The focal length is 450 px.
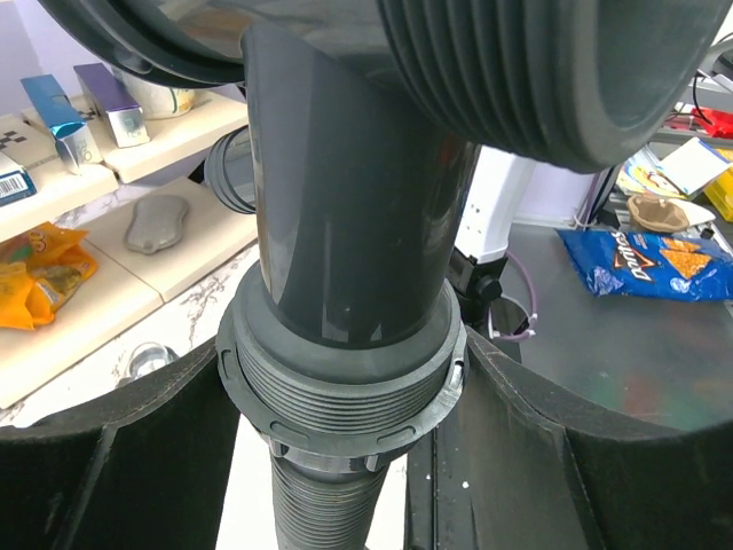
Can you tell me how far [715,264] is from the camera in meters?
0.759

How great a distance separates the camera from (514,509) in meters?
0.086

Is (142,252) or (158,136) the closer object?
(158,136)

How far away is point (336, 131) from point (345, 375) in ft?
0.171

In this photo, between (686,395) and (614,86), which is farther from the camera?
(686,395)

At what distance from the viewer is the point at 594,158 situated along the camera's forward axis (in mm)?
60

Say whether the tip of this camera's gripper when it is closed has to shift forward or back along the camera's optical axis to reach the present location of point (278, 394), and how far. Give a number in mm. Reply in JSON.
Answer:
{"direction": "back", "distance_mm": 48}

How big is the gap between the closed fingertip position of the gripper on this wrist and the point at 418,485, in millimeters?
440

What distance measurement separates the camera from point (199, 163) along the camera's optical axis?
89.0cm

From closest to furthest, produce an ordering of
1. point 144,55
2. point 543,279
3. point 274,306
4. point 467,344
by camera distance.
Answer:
point 144,55, point 274,306, point 467,344, point 543,279

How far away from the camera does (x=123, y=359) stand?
0.613 metres

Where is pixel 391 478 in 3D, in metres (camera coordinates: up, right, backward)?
(-0.233, 0.025, -0.526)

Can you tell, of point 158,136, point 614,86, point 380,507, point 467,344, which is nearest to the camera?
point 614,86

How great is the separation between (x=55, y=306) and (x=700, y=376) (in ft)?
3.041

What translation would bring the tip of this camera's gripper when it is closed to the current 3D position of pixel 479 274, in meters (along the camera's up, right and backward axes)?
(0.027, 0.151, -0.444)

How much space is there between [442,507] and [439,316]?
47.4 centimetres

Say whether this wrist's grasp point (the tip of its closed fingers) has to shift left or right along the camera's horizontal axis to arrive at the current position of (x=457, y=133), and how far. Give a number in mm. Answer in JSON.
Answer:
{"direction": "right", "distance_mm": 19}

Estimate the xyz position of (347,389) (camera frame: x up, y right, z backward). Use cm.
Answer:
(-2.4, -0.5, -9.7)

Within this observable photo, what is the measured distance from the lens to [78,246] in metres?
0.682

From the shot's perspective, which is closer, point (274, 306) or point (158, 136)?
point (274, 306)

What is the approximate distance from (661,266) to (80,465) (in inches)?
35.26

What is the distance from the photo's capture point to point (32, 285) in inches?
22.59

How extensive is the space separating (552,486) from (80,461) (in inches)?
2.72

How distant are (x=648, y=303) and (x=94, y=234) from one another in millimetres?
948

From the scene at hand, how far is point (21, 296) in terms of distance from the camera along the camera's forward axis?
0.566 meters

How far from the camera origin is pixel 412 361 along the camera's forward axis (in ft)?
0.336

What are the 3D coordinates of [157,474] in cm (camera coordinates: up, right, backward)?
(-3.7, -4.0, -8.4)
